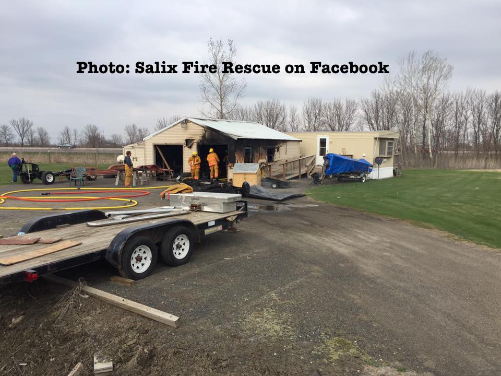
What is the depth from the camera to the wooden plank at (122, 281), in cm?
536.3
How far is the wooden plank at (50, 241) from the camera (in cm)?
544.1
